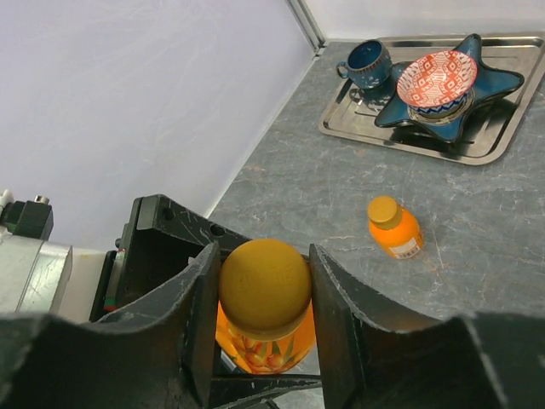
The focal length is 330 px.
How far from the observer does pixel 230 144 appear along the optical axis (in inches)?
32.93

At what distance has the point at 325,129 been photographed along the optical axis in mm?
699

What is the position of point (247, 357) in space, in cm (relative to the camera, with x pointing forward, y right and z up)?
(16.1, -1.1, -7.4)

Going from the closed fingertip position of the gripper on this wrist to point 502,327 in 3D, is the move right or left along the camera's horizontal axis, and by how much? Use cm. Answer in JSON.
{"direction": "right", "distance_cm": 2.5}

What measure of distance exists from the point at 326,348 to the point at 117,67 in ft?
2.247

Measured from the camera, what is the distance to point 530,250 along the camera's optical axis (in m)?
0.421

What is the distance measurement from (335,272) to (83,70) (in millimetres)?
644

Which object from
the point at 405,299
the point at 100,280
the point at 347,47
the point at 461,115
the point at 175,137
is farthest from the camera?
the point at 347,47

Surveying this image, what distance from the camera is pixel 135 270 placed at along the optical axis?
169mm

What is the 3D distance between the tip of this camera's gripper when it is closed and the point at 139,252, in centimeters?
7.1

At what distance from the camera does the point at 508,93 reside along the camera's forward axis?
49.9cm

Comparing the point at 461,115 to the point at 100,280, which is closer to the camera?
the point at 100,280

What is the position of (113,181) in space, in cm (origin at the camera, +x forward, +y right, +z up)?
(68.2, -32.3, 5.0)

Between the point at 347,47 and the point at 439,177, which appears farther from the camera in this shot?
the point at 347,47

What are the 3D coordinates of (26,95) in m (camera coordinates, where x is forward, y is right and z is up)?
(0.542, -0.402, 0.181)

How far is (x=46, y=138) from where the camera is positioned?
0.580 m

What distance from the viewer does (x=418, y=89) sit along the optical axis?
1.918 feet

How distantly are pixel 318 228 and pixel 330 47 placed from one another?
0.492 metres

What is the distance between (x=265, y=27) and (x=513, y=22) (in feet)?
1.624

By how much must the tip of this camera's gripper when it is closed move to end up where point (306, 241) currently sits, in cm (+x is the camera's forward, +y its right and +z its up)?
(45.8, 6.7, -4.5)

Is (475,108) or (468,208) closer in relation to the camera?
(468,208)

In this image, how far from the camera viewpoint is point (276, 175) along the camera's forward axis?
0.724 m

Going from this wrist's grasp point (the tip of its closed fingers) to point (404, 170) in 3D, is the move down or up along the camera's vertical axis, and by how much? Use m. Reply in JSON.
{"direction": "up", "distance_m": 0.079}

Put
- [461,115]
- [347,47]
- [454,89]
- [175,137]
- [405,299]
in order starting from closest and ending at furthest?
[405,299]
[461,115]
[454,89]
[175,137]
[347,47]

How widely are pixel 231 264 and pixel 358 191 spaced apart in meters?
0.511

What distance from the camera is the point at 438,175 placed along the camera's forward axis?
0.529 metres

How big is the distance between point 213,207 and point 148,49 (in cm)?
36.3
